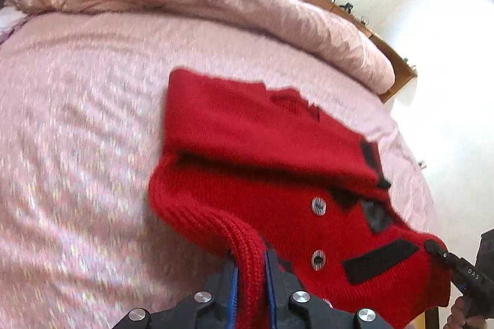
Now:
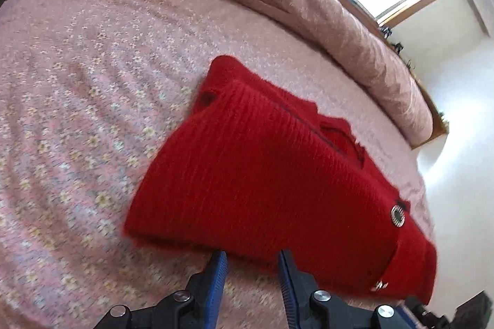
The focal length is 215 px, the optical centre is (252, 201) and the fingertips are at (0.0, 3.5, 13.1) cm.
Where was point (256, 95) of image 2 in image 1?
[211, 92]
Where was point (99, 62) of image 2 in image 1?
[85, 98]
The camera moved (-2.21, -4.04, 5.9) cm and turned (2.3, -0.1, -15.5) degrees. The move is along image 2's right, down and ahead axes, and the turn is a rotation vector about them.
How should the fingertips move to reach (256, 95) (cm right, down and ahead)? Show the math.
Match in image 1: (211, 92)
Lens distortion: too large to triangulate
Estimated depth ≈ 13.8 cm
Right of the camera ≈ 0.2 cm
Down from the camera ≈ -7.5 cm
From the fingertips = (right, down, depth) − fingertips = (0.2, -7.5, 13.8) − (0.0, 3.5, 13.1) = (0.2, -11.0, 0.7) cm
Between the fingers? no
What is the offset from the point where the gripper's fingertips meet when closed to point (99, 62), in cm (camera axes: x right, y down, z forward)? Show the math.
Match in image 1: (85, 98)
Lens distortion: large, but it has little effect on this depth
Corrected for the turn = (85, 98) rotated by (-2.3, 0.1, 15.5) degrees = (121, 69)
Parallax in x = 121 − 99 = 22 px
Pixels from centre = 121 − 252 = -131 px
Depth = (focal length × move right − pixels from centre × move ahead) / parallax = (215 × (-2.21) − (-131) × 5.9) / 22 = (-475.15 − (-772.9)) / 22 = 297.75 / 22 = 13.5 cm
Right of the camera ≈ -15.0 cm
Down from the camera ≈ -13.6 cm
From the fingertips = (right, down, depth) − fingertips = (-15.0, -13.6, 13.5) − (0.0, 3.5, 13.1) = (-15.0, -17.1, 0.4) cm
Between the fingers? no
